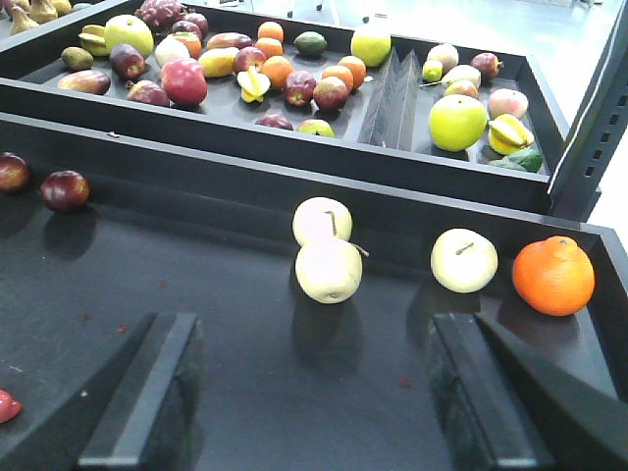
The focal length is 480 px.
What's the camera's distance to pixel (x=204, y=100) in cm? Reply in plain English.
About 106.5 centimeters from the camera.

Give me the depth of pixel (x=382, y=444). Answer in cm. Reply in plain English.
46.4 centimeters.

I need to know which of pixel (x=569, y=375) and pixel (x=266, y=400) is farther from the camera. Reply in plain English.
Pixel (x=266, y=400), by depth.

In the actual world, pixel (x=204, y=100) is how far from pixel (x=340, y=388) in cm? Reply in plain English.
approx 75.6 centimeters

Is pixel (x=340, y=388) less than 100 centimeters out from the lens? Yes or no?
yes

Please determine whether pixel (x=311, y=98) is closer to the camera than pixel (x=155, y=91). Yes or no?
no

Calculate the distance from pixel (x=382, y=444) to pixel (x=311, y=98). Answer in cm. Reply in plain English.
78.5 centimeters or so.

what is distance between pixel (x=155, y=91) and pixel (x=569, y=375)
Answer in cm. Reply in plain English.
approx 94.3 centimeters

